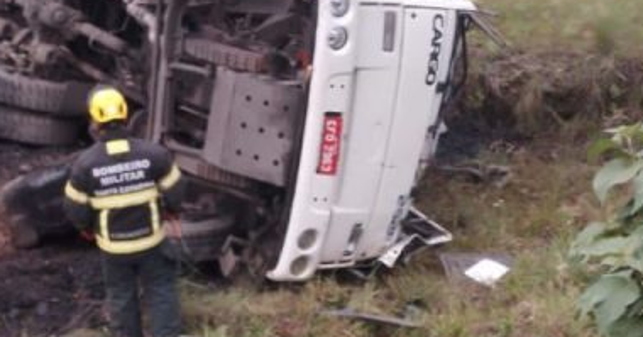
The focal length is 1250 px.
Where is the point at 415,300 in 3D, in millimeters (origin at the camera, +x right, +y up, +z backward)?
(517, -734, -7124)

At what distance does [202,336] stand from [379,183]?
4.38 feet

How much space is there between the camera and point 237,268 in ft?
23.6

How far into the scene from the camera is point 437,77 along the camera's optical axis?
7.09m

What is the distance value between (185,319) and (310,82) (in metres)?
1.42

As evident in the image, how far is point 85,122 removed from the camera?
351 inches

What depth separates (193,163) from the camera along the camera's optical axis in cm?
712

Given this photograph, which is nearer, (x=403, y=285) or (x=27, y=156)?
(x=403, y=285)

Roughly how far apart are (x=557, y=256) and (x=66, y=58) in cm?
355

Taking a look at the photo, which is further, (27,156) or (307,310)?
(27,156)

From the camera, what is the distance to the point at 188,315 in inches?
262

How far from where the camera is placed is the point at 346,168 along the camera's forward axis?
22.3 ft

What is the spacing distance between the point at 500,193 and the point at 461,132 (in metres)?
1.10

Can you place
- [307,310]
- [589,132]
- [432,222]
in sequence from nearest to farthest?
1. [307,310]
2. [432,222]
3. [589,132]

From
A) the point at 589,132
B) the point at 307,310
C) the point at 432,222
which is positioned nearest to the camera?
the point at 307,310

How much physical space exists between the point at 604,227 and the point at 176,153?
368 cm

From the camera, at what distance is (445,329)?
253 inches

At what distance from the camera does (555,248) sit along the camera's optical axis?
772cm

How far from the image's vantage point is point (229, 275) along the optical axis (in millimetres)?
7147

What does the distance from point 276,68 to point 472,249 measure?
1981 mm

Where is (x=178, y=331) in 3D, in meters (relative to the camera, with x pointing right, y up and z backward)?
(-0.72, -0.82, -6.35)

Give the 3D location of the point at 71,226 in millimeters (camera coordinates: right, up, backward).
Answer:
(-1531, -357, -7610)

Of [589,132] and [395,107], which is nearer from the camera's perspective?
[395,107]
